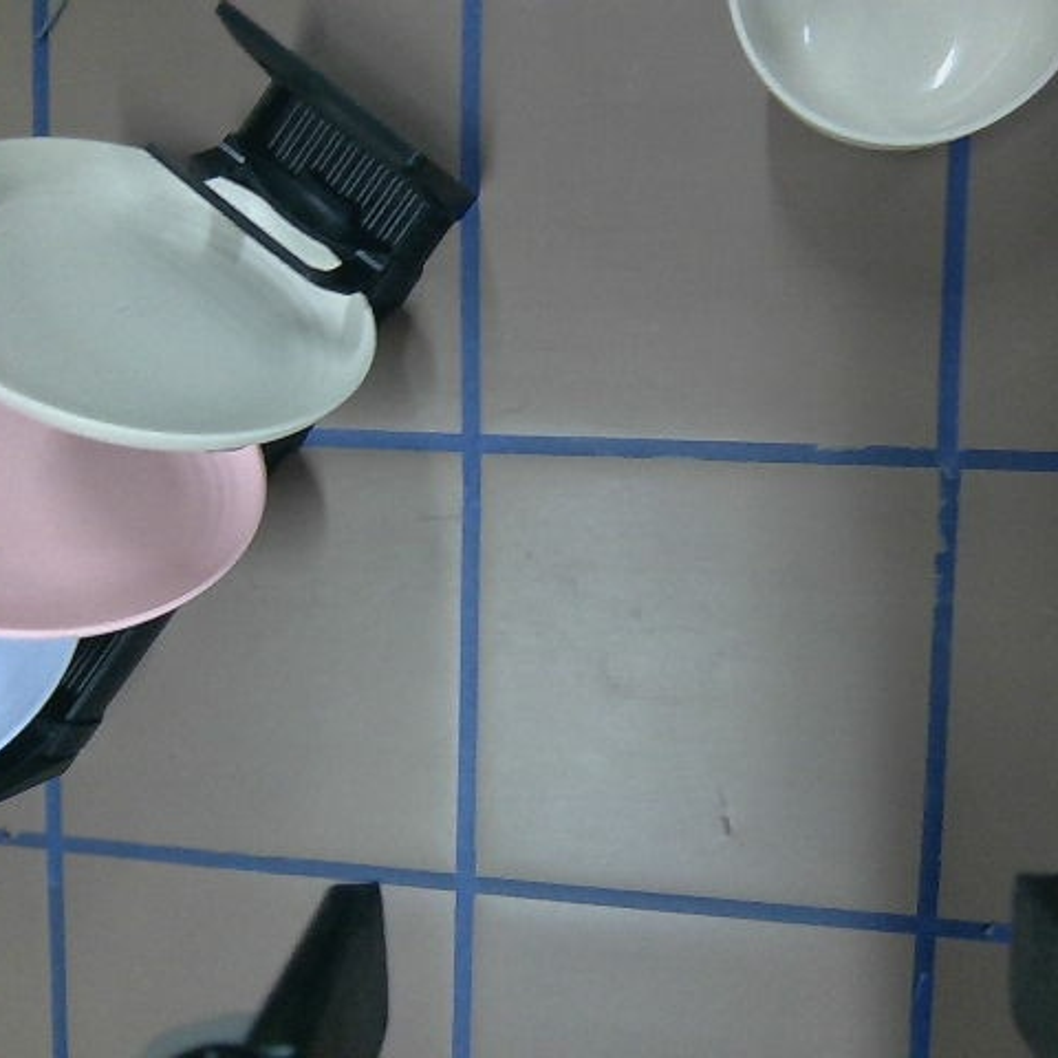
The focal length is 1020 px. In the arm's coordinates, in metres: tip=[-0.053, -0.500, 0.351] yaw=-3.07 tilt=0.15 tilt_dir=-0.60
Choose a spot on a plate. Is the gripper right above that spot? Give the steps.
Plate: pixel (73, 281)
Going straight down, the gripper lands at: (725, 628)
Gap right in the picture ≈ -0.279 m
Gap up in the picture ≈ 0.166 m
Picture right, in the arm's axes = (cos(yaw), sin(yaw)) = (cos(-3.07), sin(-3.07)) = (-0.997, -0.072)
Picture up, in the arm's axes = (-sin(yaw), cos(yaw)) = (0.072, -0.997)
Move = gap right × picture right + gap up × picture up = -0.279 × (-0.997, -0.072) + 0.166 × (0.072, -0.997) = (0.290, -0.145) m
Goal = tip + move = (-0.053, -0.500) + (0.290, -0.145) = (0.237, -0.645) m
Length of the move = √(0.290² + (-0.145)²) = 0.324 m
Lined up (within 0.02 m)? 0.324 ≥ 0.02, so no
